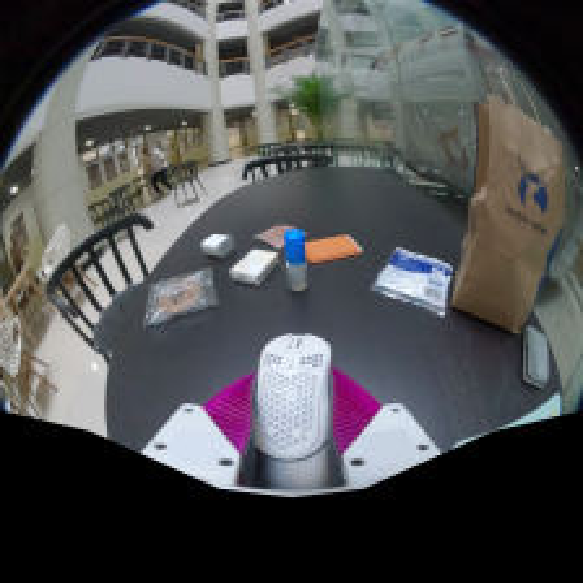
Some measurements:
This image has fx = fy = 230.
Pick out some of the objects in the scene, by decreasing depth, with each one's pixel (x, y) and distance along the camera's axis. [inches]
- clear plastic food package: [274, 235]; 17.3 in
- small white case: [219, 245]; 15.2 in
- orange rectangular case: [331, 248]; 14.8 in
- small white case: [253, 269]; 12.8 in
- clear plastic food package: [188, 292]; 12.2 in
- blue white plastic packet: [407, 277]; 11.7 in
- blue capped bottle: [292, 240]; 10.3 in

